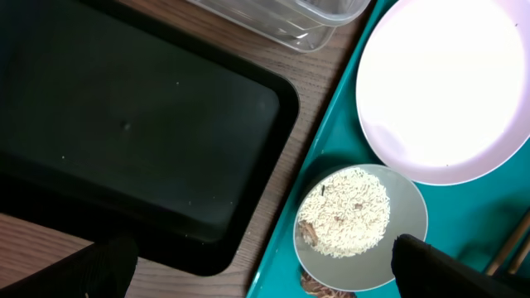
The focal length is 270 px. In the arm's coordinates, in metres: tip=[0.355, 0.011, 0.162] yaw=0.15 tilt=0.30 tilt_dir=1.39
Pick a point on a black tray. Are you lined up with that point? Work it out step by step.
Black tray: pixel (124, 124)
Where the gripper would land: (247, 155)
Offset right in the picture ≈ -0.112 m
Offset up in the picture ≈ 0.030 m
Picture right, in the arm's axes = (cos(yaw), sin(yaw)) = (cos(0.15), sin(0.15)) = (0.989, 0.149)
Picture up, in the arm's axes = (-sin(yaw), cos(yaw)) = (-0.149, 0.989)
Move = offset right · picture right + offset up · picture up = -0.112 · (0.989, 0.149) + 0.030 · (-0.149, 0.989) = (-0.115, 0.013) m
New position = tip + move = (0.355, 0.011) + (-0.115, 0.013) = (0.240, 0.024) m
Distance to move = √((-0.115)² + 0.013²) = 0.116 m
Lined up (within 0.02 m)? 0.116 ≥ 0.02, so no
